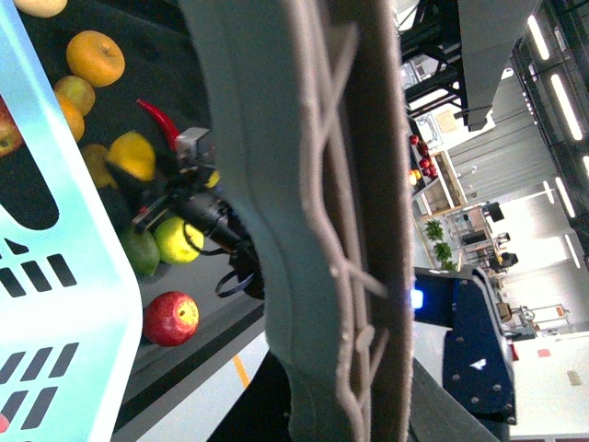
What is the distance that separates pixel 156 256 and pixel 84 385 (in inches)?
14.20

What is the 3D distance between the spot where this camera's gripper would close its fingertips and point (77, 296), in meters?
0.195

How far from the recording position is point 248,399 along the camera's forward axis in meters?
0.066

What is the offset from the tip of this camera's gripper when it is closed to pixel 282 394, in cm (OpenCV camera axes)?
(-1.1, 1.0, -3.4)

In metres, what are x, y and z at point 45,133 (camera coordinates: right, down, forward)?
(-0.129, -0.048, 0.188)

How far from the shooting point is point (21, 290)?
0.745ft

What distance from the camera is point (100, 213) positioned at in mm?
220

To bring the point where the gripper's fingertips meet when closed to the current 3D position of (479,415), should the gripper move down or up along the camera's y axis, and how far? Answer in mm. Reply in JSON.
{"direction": "down", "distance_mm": 123}

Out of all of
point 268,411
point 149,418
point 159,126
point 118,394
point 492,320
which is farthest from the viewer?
point 159,126

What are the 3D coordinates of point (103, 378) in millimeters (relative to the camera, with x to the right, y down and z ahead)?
(-104, 84, 198)

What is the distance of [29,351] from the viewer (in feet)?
0.734

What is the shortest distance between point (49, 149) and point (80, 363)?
0.121m

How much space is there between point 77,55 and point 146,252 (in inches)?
12.16

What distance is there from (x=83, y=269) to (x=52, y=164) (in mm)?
66

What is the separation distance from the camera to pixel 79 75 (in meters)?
0.548

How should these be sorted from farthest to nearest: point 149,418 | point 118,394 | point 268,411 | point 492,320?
point 149,418 → point 492,320 → point 118,394 → point 268,411

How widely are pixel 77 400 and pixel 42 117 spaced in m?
0.148

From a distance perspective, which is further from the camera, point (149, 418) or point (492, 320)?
point (149, 418)

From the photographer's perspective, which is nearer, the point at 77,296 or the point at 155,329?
the point at 77,296

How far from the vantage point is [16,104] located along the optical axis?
18.2 centimetres

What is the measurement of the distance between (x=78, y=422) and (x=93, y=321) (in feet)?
0.205

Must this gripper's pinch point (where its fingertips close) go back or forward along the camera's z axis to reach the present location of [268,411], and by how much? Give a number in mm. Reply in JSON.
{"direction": "back", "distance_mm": 38}

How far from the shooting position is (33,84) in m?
0.180

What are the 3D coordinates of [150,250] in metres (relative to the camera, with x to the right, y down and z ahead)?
(-0.208, 0.038, 0.531)

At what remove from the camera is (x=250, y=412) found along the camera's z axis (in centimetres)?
6.4

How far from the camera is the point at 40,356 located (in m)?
0.219
